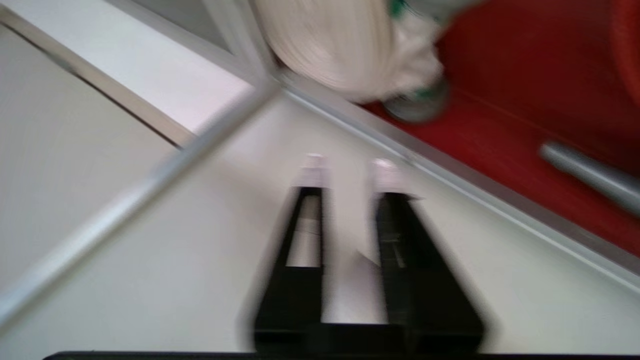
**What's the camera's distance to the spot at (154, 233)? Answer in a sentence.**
The z-distance from the camera to the spot at (154, 233) is 544 mm.

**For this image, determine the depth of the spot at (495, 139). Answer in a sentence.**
The range from the camera to the spot at (495, 139) is 502 mm.

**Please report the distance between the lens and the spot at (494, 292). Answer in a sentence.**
The camera's distance to the spot at (494, 292) comes out to 427 mm.

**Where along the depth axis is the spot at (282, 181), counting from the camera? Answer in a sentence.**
The spot at (282, 181) has a depth from the camera of 528 mm.

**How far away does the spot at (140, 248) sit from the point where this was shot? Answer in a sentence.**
As far as I can tell, the spot at (140, 248) is 541 mm from the camera.

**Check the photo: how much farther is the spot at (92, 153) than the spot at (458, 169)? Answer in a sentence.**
Relative to the camera, the spot at (92, 153) is deeper than the spot at (458, 169) by 228 mm.

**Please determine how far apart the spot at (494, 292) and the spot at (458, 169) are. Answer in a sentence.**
Measured point to point, the spot at (494, 292) and the spot at (458, 169) are 171 mm apart.

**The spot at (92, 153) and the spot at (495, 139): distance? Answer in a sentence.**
The direct distance between the spot at (92, 153) and the spot at (495, 139) works out to 780 mm.

